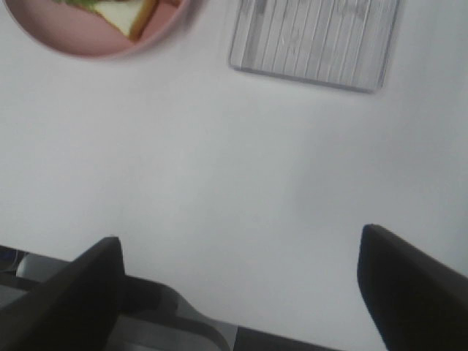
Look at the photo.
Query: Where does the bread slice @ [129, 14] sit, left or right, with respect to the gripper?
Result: left
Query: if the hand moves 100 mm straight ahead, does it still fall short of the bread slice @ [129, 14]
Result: yep
